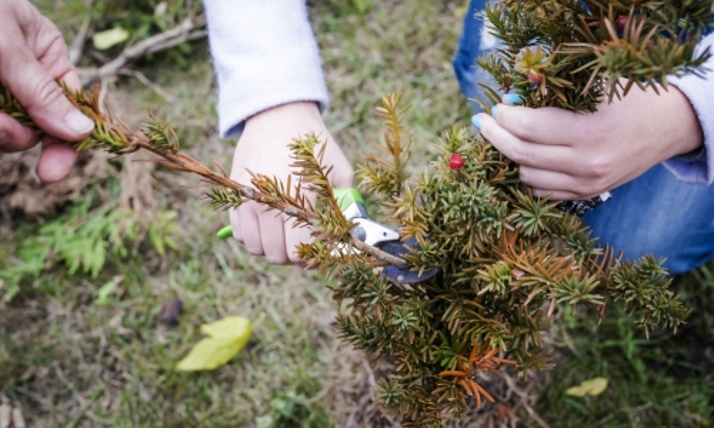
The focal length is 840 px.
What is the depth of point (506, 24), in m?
0.593
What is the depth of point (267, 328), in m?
1.036
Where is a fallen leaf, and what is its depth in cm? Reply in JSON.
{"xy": [217, 344], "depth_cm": 98.8}
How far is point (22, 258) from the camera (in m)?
1.122
